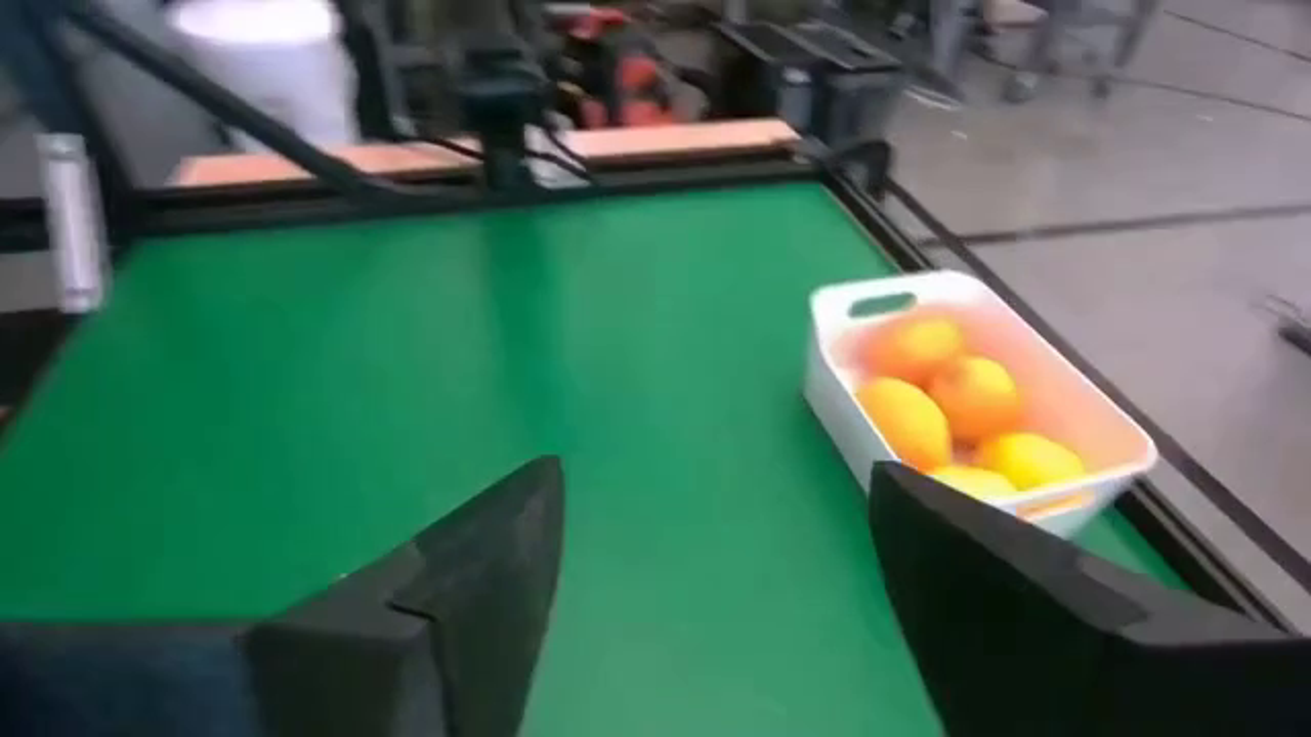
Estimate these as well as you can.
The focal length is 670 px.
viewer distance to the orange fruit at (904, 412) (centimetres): 42
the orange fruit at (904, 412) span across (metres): 0.04
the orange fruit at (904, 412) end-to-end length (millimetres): 67
